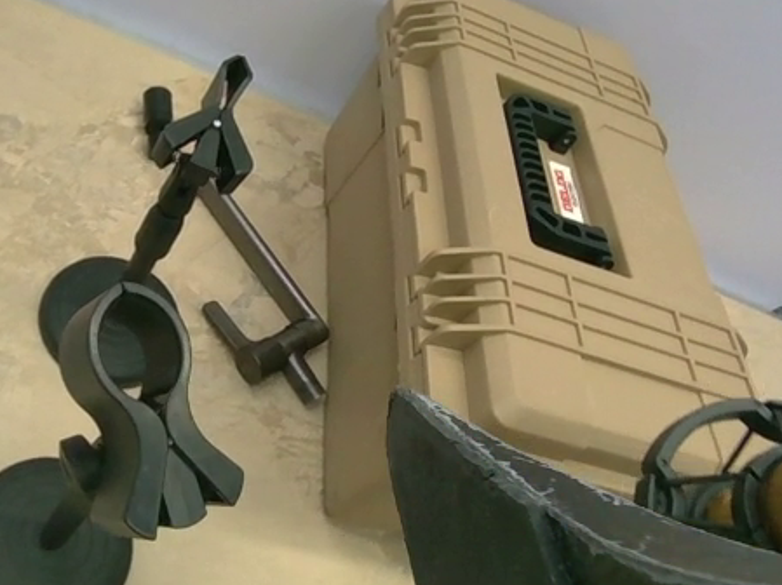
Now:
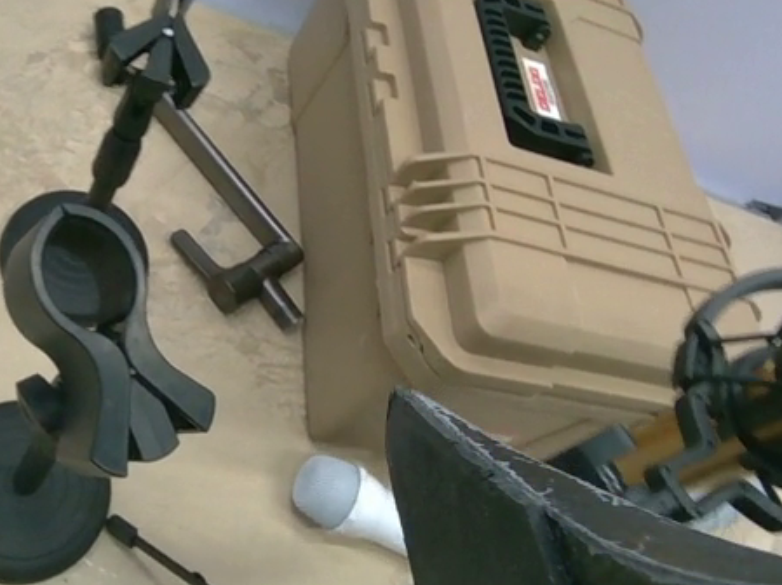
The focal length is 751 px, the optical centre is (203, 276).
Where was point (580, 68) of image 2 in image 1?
[604, 173]
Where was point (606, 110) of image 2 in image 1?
[628, 215]
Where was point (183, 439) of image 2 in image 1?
[210, 511]
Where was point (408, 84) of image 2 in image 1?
[437, 180]
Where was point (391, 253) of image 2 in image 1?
[413, 339]
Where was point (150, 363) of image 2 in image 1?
[188, 436]
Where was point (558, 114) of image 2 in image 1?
[580, 216]
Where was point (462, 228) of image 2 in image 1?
[482, 321]
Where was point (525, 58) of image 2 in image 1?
[550, 160]
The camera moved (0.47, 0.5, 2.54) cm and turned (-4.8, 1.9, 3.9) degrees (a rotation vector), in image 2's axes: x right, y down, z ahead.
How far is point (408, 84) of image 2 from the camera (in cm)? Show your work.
In image 1: (437, 180)
Lens distortion: small
With the camera's turn undone = (437, 180) rotated by (4.8, -1.9, -3.9) degrees = (404, 101)
Parallax in y = 101 - 84 = 17 px
Pixels from centre = 101 - 276 = -175 px
Depth = (focal length × move down - pixels from centre × move ahead) / parallax = (751 × 0.5 - (-175) × 2.54) / 17 = (375.5 - (-444.5)) / 17 = 820 / 17 = 48.2 cm
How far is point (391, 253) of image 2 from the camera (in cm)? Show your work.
In image 1: (413, 339)
Lens distortion: small
With the camera's turn undone = (413, 339) rotated by (4.8, -1.9, -3.9) degrees = (387, 262)
Parallax in y = 262 - 253 = 9 px, too small to triangulate
Estimated depth ≈ 42.5 cm
